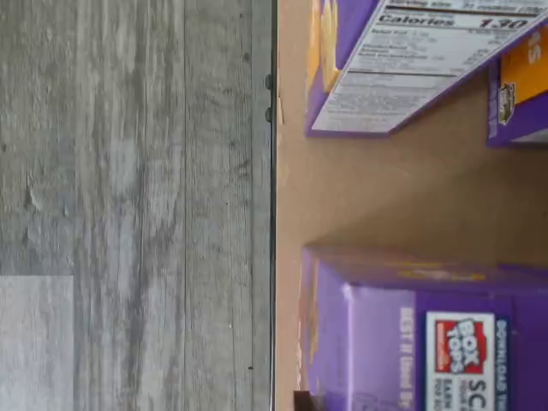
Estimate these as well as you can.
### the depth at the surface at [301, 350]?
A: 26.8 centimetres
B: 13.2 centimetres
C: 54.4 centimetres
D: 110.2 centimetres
A: 26.8 centimetres

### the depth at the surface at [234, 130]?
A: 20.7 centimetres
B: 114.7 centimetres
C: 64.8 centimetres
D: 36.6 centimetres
D: 36.6 centimetres

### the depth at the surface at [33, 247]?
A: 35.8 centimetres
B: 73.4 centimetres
A: 35.8 centimetres

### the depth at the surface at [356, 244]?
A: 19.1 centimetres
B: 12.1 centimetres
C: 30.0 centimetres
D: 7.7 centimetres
C: 30.0 centimetres

